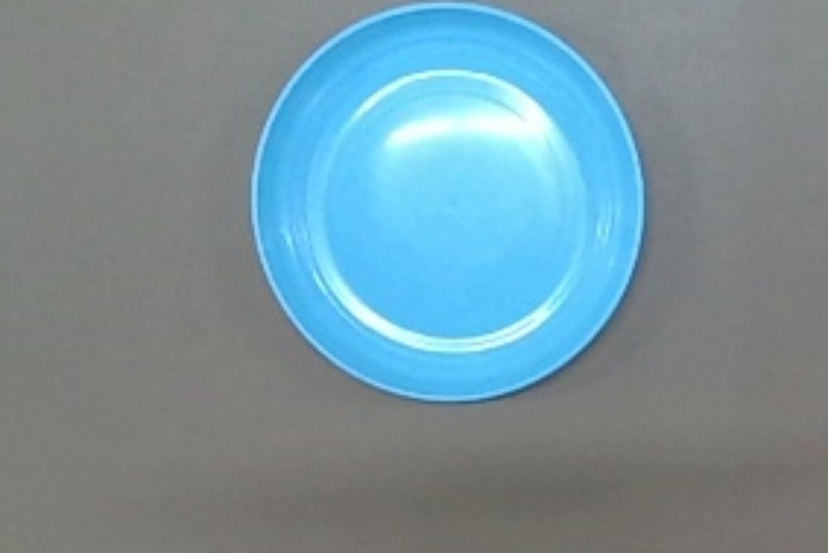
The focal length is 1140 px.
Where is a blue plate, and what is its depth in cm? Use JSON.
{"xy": [446, 162], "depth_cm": 58.2}
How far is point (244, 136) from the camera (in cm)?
58.8
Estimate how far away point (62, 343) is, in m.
0.612
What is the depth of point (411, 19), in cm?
56.0
